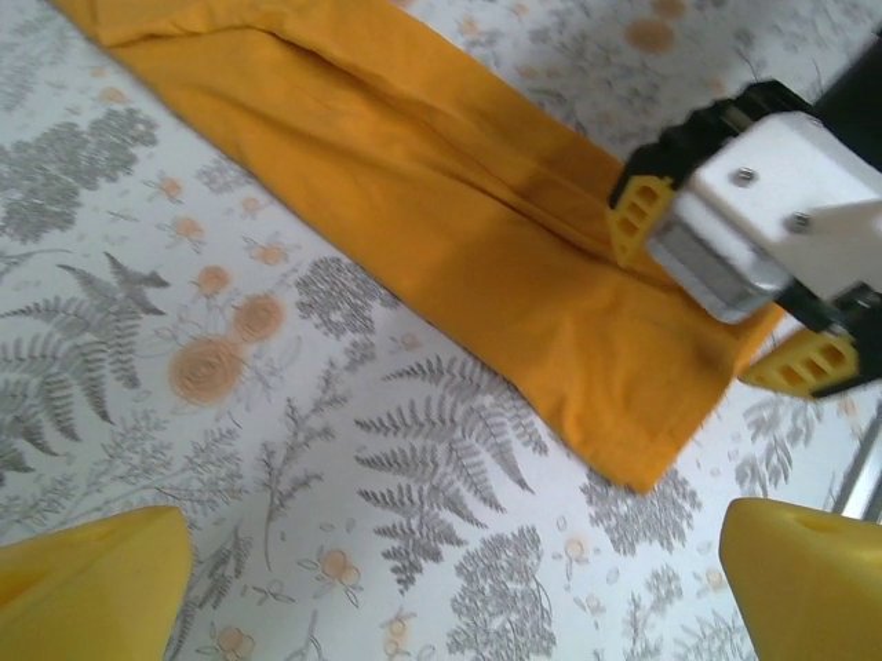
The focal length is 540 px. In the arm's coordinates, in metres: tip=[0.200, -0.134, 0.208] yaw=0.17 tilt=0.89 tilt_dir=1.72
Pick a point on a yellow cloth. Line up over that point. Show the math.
Yellow cloth: at (466, 200)
Going straight down, the gripper lands at: (446, 561)
Gap right in the image ≈ 0.014 m
Gap up in the image ≈ 0.210 m
Image right, in the arm's axes = (cos(yaw), sin(yaw)) = (cos(0.17), sin(0.17)) = (0.986, 0.169)
Image up, in the arm's axes = (-sin(yaw), cos(yaw)) = (-0.169, 0.986)
Move = gap right × image right + gap up × image up = 0.014 × (0.986, 0.169) + 0.210 × (-0.169, 0.986) = (-0.022, 0.209) m
New position = tip + move = (0.200, -0.134) + (-0.022, 0.209) = (0.178, 0.075) m
Distance to move = √((-0.022)² + 0.209²) = 0.210 m
Already lined up (within 0.02 m)? 0.210 ≥ 0.02, so no
